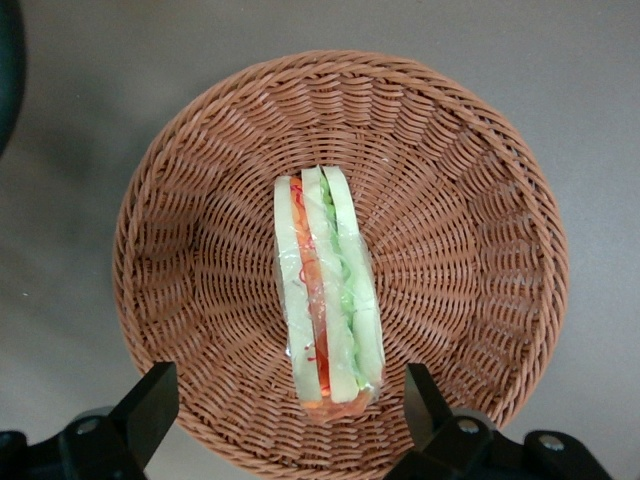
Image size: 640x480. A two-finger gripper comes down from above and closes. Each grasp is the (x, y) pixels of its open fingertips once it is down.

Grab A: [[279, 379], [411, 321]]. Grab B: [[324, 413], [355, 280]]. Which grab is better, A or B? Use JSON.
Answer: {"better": "A", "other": "slips"}

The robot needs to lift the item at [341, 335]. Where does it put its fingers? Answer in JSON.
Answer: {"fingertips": [[269, 361], [412, 336]]}

